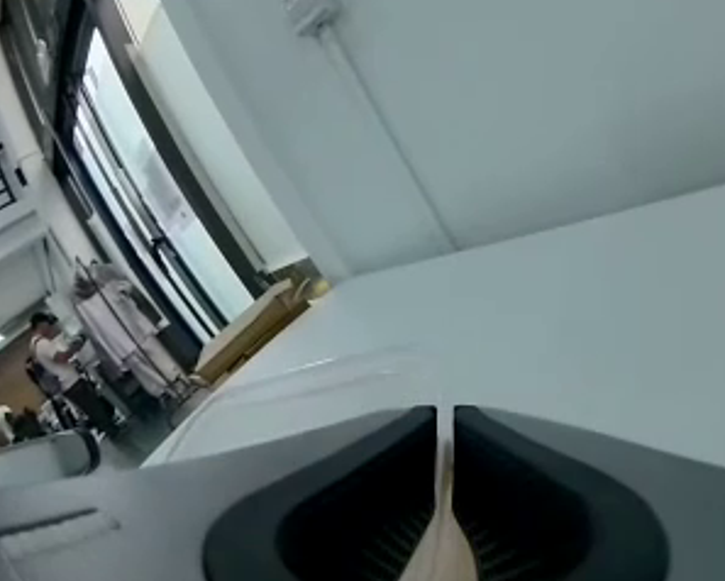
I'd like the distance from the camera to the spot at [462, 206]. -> around 2.0 ft
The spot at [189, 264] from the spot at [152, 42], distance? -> around 4.4 ft
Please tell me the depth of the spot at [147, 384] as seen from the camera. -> around 11.6 ft
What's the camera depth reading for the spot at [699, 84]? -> around 0.9 ft
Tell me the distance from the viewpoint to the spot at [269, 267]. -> around 6.2 ft
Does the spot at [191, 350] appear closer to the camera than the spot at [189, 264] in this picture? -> no
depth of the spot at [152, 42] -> around 4.7 ft
